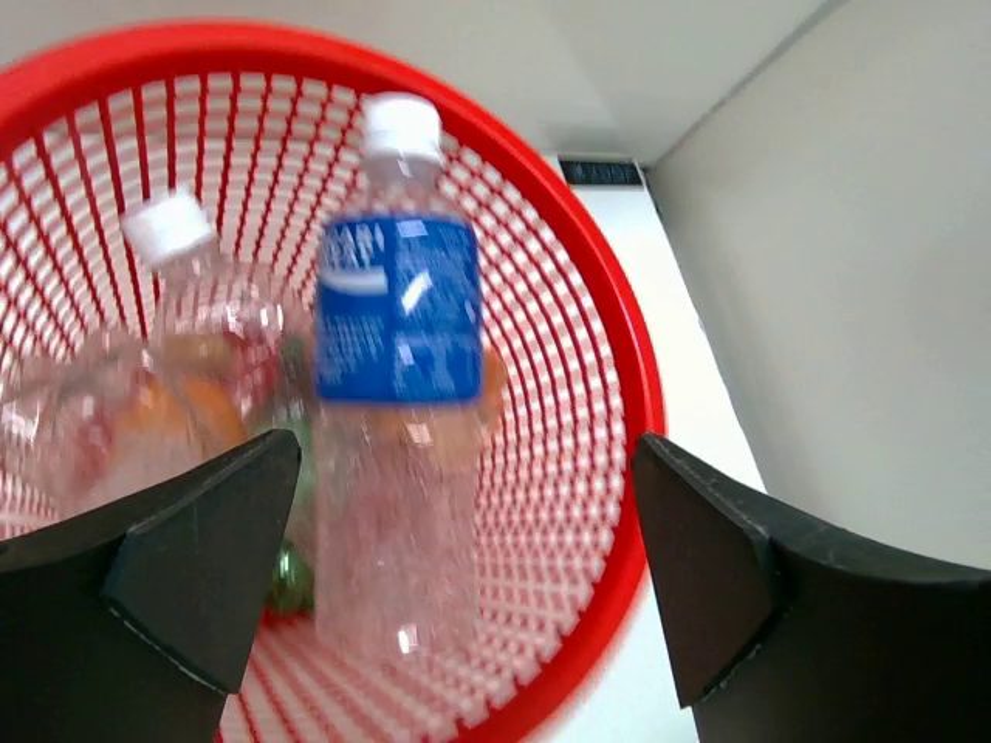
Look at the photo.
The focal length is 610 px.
Where does the bin @ (623, 359) sit, left or right, with respect to the gripper? Reply in plain English.
Answer: Right, that's it.
Where does the blue-labelled bottle @ (398, 308) sit, left or right, with respect to the gripper? Reply in plain English.
Answer: Left, that's it.
Forward gap along the approach axis between gripper tips and the bin @ (623, 359)? [centimetres] Reply in plain English.
Answer: I'd say 10.9 centimeters.
In the direction the gripper is pointing, how far off is the blue-labelled bottle @ (398, 308)? [centimetres] Reply in plain English.
Answer: Around 7.2 centimeters forward.
